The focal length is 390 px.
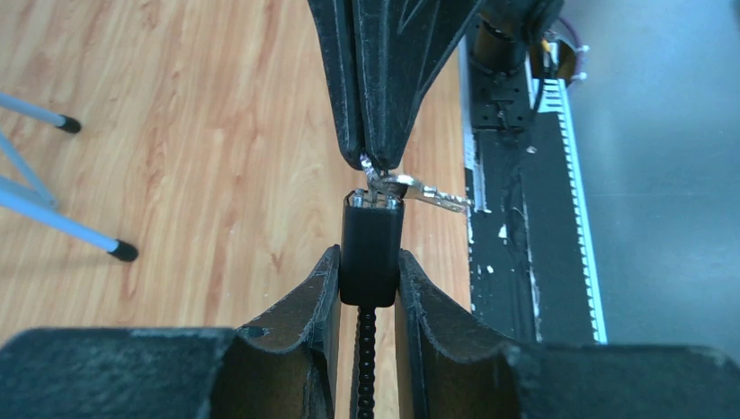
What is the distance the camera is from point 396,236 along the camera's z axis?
11.4cm

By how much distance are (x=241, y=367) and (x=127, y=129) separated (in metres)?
0.540

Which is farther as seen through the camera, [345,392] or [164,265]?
[164,265]

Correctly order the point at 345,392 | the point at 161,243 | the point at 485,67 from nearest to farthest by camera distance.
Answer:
1. the point at 345,392
2. the point at 161,243
3. the point at 485,67

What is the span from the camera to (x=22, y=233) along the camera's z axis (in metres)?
0.440

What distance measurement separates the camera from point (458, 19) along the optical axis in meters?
0.131

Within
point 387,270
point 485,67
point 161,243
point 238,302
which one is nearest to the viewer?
point 387,270

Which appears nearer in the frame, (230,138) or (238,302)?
(238,302)

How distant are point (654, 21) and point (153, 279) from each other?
2.277 feet

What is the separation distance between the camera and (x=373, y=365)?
0.121 meters

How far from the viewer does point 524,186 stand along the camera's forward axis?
0.430 m

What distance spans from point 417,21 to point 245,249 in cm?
35.5

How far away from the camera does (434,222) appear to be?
1.388ft

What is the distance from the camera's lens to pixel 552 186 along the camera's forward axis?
16.86 inches

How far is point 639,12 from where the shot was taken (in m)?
0.512

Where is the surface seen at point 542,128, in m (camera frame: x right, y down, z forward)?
(0.203, -0.096, 0.453)

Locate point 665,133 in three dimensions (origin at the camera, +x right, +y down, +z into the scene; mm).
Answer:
(346, -89, 447)

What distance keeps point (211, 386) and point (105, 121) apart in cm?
56.9

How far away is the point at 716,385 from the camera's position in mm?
32

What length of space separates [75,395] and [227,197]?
437mm

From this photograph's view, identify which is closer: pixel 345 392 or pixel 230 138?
pixel 345 392

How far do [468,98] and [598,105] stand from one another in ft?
0.514

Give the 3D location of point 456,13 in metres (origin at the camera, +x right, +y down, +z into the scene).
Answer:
(0.029, -0.066, 0.130)
